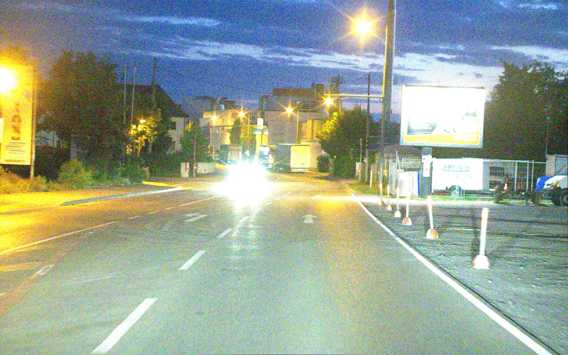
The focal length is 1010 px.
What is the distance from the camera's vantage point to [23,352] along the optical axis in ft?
25.9

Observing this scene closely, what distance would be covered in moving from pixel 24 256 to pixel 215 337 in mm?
7494

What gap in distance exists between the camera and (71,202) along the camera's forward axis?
111 ft

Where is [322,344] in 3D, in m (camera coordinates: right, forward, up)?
(0.33, 8.27, -1.38)

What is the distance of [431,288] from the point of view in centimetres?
1236

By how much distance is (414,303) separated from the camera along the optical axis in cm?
1106

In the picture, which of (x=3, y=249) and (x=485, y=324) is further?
(x=3, y=249)

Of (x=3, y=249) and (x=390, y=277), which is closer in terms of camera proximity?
(x=390, y=277)

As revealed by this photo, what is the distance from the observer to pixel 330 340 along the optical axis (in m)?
8.64

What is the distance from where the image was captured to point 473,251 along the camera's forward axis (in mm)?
18127

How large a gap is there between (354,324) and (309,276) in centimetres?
384

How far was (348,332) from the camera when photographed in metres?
8.98

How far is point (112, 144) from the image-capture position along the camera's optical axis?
173ft

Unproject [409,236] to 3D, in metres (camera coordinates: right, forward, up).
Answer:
(2.67, 21.26, -1.30)

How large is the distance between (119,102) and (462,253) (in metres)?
49.0

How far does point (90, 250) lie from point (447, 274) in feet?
19.9

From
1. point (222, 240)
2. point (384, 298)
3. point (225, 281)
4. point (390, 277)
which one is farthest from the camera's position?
point (222, 240)

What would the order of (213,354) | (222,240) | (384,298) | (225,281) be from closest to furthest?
(213,354)
(384,298)
(225,281)
(222,240)

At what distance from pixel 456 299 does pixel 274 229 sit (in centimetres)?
1159

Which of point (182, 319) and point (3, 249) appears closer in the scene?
point (182, 319)

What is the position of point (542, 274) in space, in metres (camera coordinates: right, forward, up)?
(3.75, 14.61, -1.43)

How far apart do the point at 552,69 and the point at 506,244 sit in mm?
59447

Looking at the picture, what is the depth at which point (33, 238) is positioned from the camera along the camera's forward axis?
1891 cm
